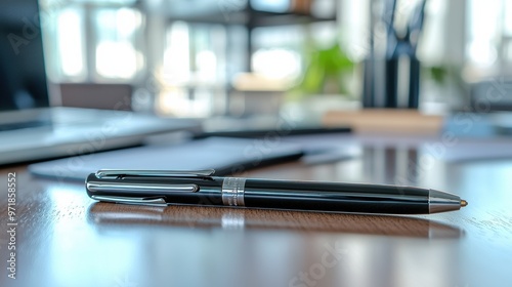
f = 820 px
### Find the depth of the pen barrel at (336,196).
The estimated depth of the pen barrel at (336,196) from the camera is 29.3 cm.

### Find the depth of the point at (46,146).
The estimated depth of the point at (46,146) from the camera is 42.4 cm.

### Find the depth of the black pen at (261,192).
The estimated depth of the black pen at (261,192) from the camera is 30.0 cm.

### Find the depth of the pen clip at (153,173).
The estimated depth of the pen clip at (153,173) from the camera is 31.5 cm.

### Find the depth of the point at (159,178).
The estimated depth of the point at (159,178) from the camera is 31.1 cm.

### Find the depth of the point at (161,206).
The estimated depth of the point at (161,206) from the camera is 31.4 cm.

